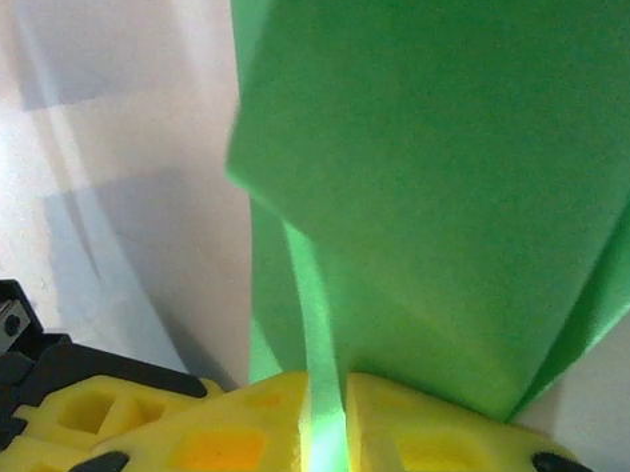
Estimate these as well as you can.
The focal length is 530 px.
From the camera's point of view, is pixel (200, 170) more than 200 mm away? no
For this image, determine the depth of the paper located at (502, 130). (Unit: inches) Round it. 2 in
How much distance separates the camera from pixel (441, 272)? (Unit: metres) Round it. 0.07 m
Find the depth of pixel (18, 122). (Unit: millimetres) 210 mm
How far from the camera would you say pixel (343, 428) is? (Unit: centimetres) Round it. 10 cm
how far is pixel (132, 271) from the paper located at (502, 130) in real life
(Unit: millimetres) 133 mm
